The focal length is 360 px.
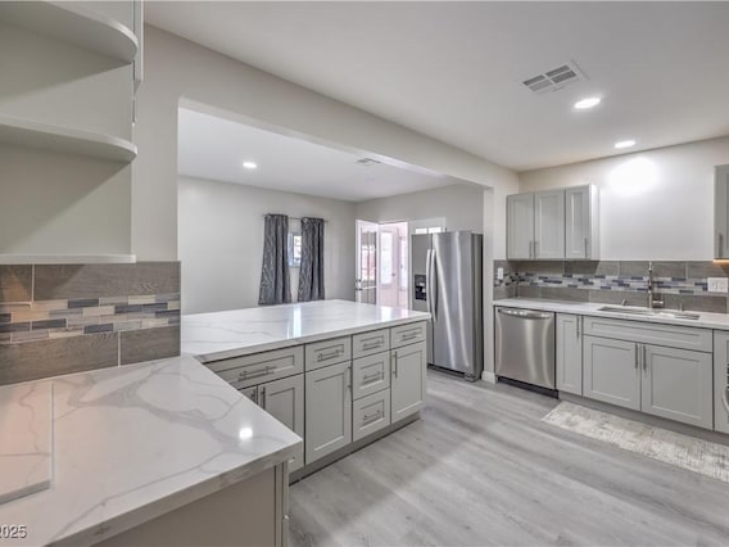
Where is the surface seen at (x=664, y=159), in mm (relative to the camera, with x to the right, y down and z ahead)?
(2787, -1055, 3341)

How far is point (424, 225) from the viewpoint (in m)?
5.42

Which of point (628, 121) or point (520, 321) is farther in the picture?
point (520, 321)

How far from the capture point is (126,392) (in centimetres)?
128

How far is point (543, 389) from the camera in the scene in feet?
12.0

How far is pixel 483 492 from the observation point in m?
2.09

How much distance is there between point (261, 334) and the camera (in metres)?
2.14

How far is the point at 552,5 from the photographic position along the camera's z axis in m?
1.54

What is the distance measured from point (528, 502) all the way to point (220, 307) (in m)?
4.30

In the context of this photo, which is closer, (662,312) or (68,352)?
(68,352)

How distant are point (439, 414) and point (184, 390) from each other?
2.41 meters

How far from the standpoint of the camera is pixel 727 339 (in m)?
2.60

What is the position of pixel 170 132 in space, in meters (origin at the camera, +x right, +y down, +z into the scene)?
(-0.95, -0.68, 1.74)

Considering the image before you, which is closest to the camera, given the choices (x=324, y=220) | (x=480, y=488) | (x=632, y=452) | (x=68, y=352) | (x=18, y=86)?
(x=18, y=86)

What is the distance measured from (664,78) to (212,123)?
3.04 metres

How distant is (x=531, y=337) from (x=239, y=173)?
3.85m

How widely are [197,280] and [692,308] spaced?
17.8 feet

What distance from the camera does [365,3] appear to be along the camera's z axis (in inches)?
60.5

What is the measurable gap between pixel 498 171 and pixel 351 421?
3138mm

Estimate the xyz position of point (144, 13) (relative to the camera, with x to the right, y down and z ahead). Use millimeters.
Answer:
(-982, -1159, 1602)

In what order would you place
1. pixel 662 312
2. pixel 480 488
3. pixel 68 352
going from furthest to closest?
1. pixel 662 312
2. pixel 480 488
3. pixel 68 352

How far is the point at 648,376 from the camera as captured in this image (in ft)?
9.66
